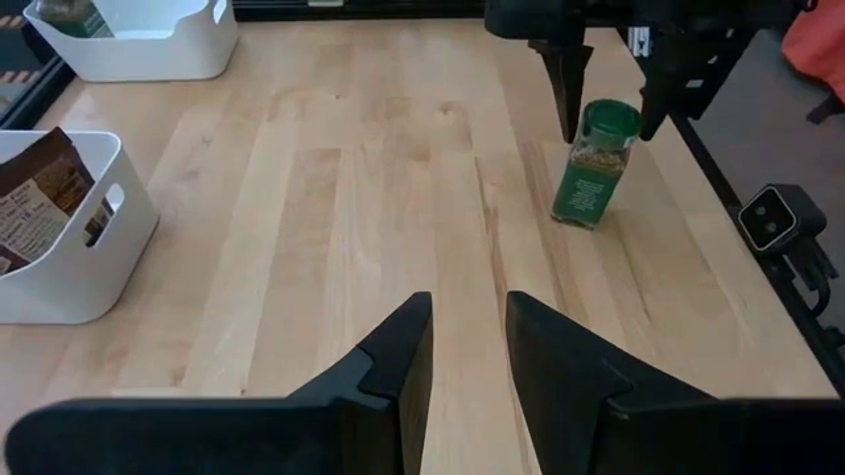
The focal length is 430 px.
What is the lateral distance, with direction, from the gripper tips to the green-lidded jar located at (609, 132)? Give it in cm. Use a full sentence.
Relative to the jaws, the side-to-side position of the green-lidded jar located at (609, 132) is 12.3 centimetres right.
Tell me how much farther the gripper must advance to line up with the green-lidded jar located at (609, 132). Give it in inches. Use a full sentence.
The green-lidded jar located at (609, 132) lies ahead of the gripper tips, along the gripper axis, by 8.8 inches.
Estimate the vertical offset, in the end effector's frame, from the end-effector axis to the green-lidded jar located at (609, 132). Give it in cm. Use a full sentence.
For the arm to point straight at the green-lidded jar located at (609, 132), its up/down shift in the gripper frame is 2.5 centimetres up.
